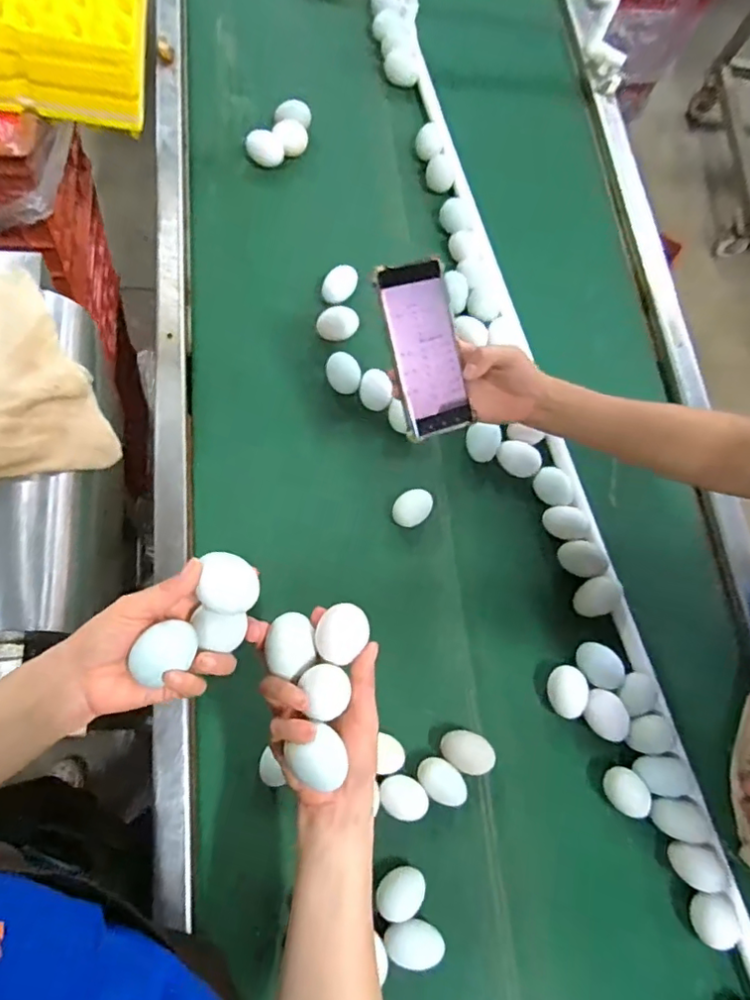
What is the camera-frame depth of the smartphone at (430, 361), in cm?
56.0
